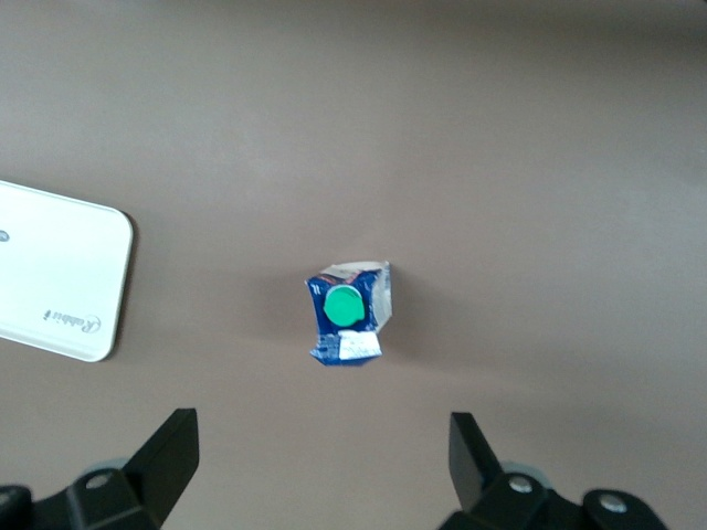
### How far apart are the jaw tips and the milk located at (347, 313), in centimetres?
Approx. 19.5 centimetres

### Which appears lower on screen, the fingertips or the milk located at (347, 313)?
The fingertips

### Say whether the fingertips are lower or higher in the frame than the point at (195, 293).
Lower

